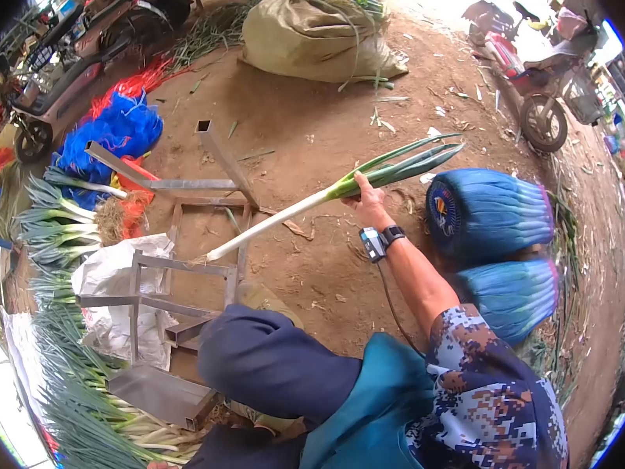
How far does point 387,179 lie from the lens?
1.958 ft

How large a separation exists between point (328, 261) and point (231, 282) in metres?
0.33

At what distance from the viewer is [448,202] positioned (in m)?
0.64

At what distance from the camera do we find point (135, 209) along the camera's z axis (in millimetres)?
743

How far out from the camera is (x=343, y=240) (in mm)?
788

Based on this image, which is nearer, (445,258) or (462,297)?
(462,297)

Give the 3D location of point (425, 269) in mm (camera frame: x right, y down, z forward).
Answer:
(202, 61, 391)

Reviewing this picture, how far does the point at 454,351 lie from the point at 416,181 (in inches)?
29.30

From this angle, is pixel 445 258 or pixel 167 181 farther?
pixel 445 258

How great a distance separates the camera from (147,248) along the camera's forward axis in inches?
26.08

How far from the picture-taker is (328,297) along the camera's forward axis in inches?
29.37

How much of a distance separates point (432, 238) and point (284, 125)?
0.69m

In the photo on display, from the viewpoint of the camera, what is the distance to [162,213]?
0.82 metres

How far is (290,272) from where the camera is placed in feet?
2.51

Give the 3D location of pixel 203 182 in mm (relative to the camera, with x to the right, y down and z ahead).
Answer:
(-308, -147, 621)

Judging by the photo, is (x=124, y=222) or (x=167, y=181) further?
(x=124, y=222)

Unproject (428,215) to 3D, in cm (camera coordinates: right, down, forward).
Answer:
(41.4, -6.8, 78.2)

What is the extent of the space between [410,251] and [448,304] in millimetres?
130

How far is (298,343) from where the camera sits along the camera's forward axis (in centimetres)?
33.6

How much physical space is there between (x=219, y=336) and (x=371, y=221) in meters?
0.38

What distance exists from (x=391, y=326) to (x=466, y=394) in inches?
24.06
